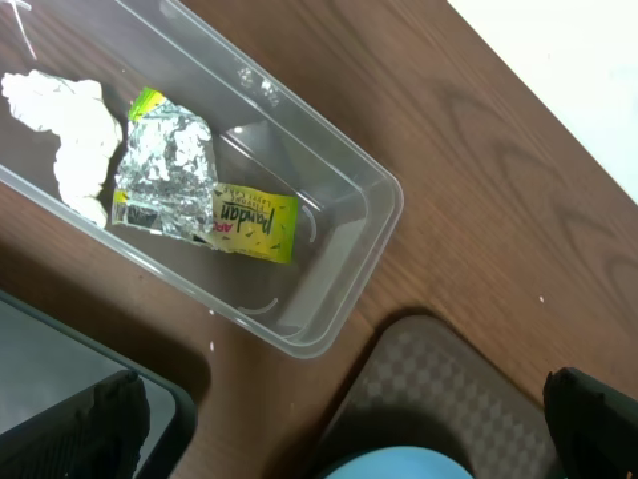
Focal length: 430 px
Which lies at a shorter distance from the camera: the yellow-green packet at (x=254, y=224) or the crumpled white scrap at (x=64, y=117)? the crumpled white scrap
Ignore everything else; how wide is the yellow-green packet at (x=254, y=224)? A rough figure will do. 6 cm
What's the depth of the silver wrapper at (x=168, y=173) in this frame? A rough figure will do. 29 cm
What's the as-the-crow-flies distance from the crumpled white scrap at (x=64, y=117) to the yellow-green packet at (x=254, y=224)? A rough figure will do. 14 cm
